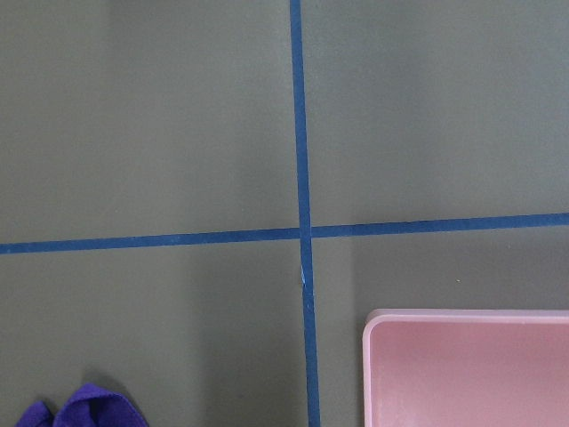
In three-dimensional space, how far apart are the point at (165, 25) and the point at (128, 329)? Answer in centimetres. approx 29.4 cm
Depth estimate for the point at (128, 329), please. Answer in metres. About 0.380 m.
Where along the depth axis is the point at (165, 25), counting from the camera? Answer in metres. Maybe 0.402 m.
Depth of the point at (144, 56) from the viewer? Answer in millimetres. About 402 mm from the camera.
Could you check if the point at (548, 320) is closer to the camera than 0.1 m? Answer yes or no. No
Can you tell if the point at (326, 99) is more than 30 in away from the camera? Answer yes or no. No
